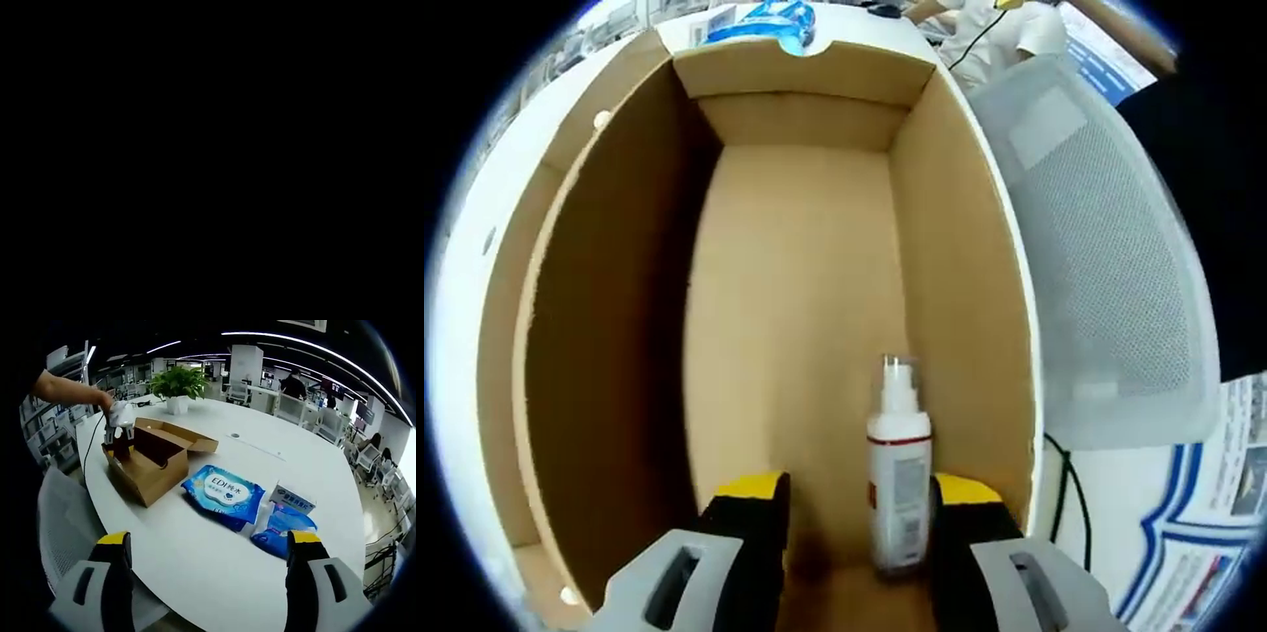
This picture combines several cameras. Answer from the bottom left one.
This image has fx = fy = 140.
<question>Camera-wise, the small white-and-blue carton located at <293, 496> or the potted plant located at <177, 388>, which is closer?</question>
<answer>small white-and-blue carton</answer>
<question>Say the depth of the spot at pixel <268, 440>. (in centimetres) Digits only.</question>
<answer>60.3</answer>
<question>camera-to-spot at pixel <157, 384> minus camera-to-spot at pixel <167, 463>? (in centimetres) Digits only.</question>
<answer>35.4</answer>
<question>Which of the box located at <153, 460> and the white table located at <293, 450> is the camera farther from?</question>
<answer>white table</answer>
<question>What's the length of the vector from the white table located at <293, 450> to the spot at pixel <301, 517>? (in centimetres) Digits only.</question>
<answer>43.4</answer>
